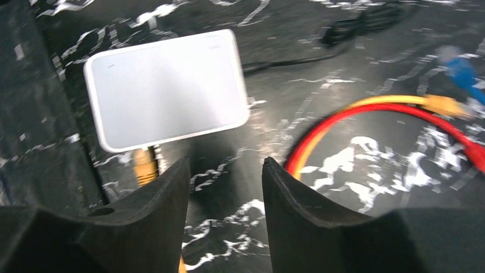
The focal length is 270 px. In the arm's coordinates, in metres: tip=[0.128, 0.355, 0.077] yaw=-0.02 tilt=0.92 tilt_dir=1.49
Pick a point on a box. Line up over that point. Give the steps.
Box: at (166, 98)
Spot straight below the gripper: (213, 154)
Gap right in the image: about -0.032 m
Gap up in the image: about 0.040 m
Image right, in the arm's axes = (cos(yaw), sin(yaw)) = (cos(-0.02), sin(-0.02)) = (1.000, -0.020)
Image up, in the arm's axes = (-sin(yaw), cos(yaw)) = (0.020, 1.000)
Move = gap right * image right + gap up * image up = -0.032 * (1.000, -0.020) + 0.040 * (0.020, 1.000) = (-0.031, 0.041) m
Goal = tip + move = (0.128, 0.355) + (-0.031, 0.041) = (0.097, 0.396) m
Length of the move = sqrt((-0.031)^2 + 0.041^2) = 0.051 m
Lined up before moving (within 0.02 m)? 0.051 >= 0.02, so no
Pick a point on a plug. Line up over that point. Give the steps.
Plug: at (146, 165)
Spot straight below the gripper: (213, 154)
Gap right in the image: about -0.048 m
Gap up in the image: about -0.007 m
Image right, in the arm's axes = (cos(yaw), sin(yaw)) = (cos(-0.02), sin(-0.02)) = (1.000, -0.020)
Image up, in the arm's axes = (-sin(yaw), cos(yaw)) = (0.020, 1.000)
Move = gap right * image right + gap up * image up = -0.048 * (1.000, -0.020) + (-0.007) * (0.020, 1.000) = (-0.048, -0.006) m
Goal = tip + move = (0.128, 0.355) + (-0.048, -0.006) = (0.080, 0.349) m
Length of the move = sqrt((-0.048)^2 + (-0.006)^2) = 0.048 m
Lined up before moving (within 0.02 m)? 0.048 >= 0.02, so no
